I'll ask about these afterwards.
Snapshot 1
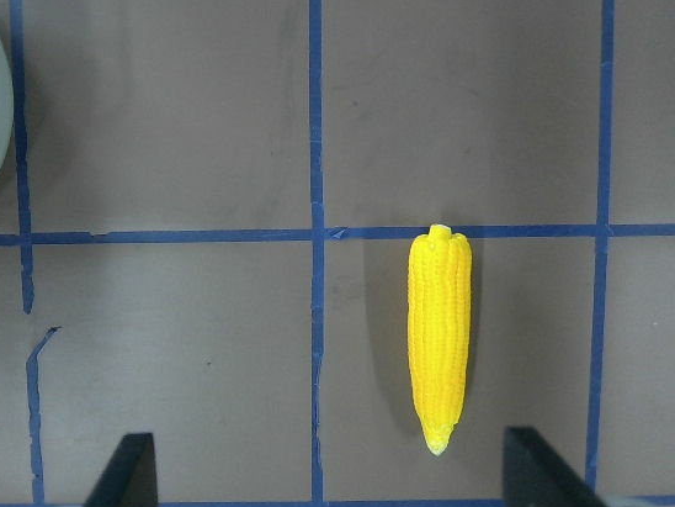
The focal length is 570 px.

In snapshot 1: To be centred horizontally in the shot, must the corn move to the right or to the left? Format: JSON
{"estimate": "left"}

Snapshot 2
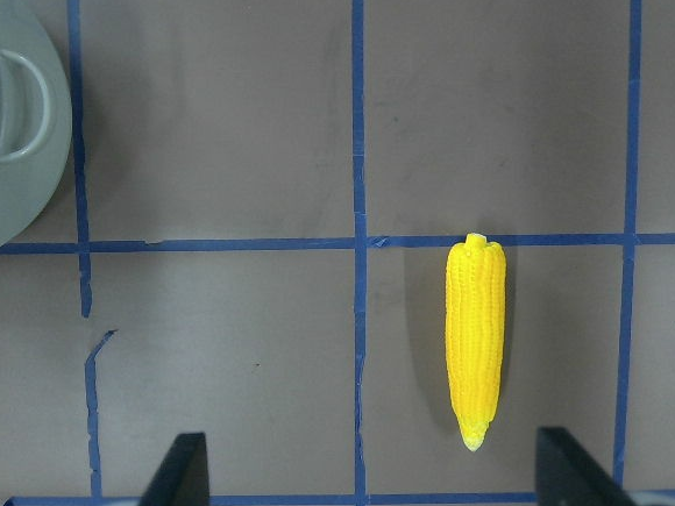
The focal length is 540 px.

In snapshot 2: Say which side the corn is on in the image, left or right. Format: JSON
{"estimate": "right"}

